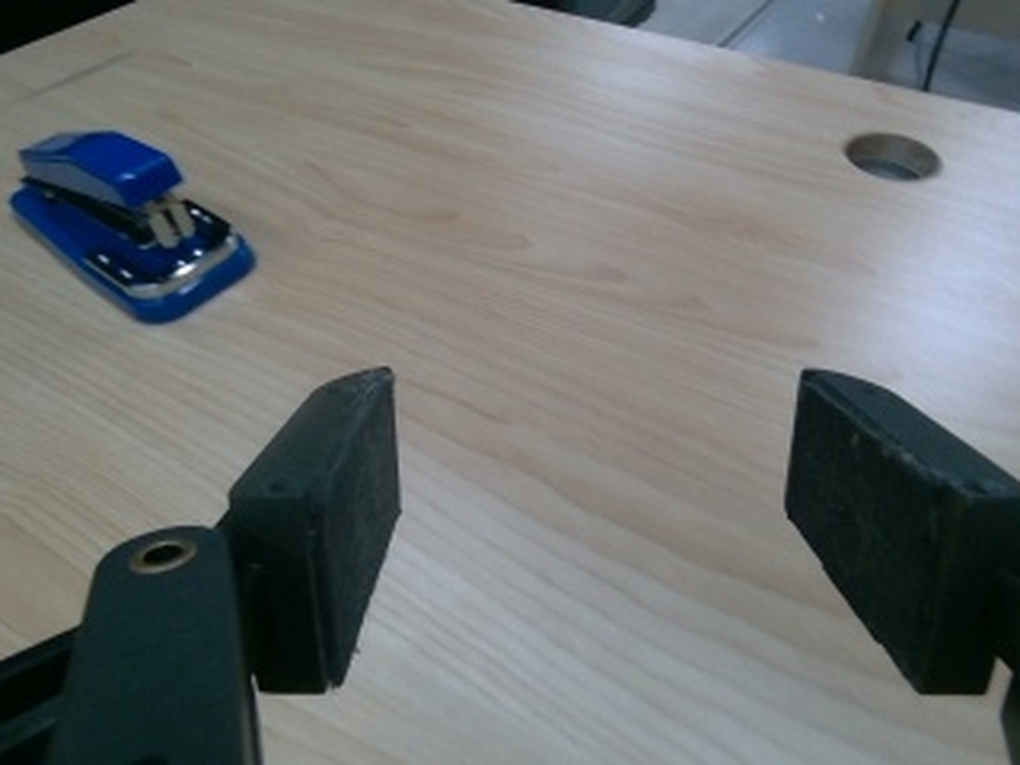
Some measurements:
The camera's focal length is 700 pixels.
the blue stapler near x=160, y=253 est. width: 9 centimeters
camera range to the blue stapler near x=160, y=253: 29 centimeters
